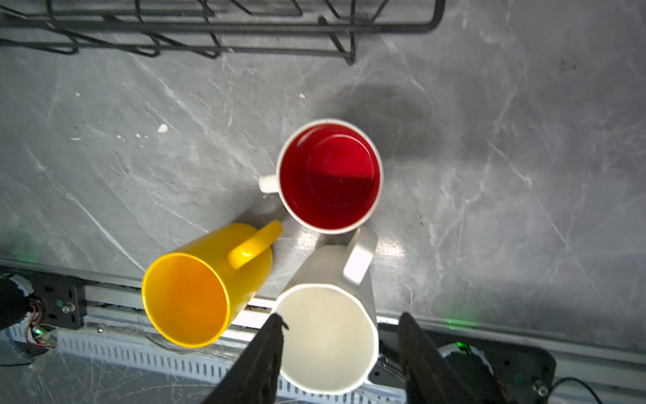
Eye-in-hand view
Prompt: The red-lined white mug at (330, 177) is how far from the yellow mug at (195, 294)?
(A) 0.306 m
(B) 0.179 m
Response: (B)

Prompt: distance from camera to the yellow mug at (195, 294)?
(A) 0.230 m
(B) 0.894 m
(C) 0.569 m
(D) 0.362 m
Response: (A)

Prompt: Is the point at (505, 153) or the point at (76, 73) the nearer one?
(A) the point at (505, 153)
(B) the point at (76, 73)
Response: (A)

